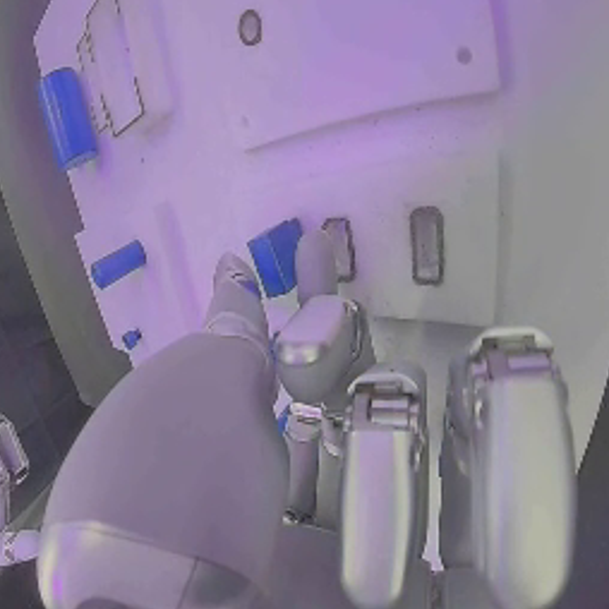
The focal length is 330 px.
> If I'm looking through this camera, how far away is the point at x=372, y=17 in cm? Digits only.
9.8
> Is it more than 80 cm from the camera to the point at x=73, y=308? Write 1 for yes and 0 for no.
0
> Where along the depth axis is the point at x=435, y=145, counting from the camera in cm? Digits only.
11.1
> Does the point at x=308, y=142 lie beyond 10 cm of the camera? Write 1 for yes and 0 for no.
1
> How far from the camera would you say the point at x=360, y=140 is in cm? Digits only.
12.4
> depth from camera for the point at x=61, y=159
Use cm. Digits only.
19.3
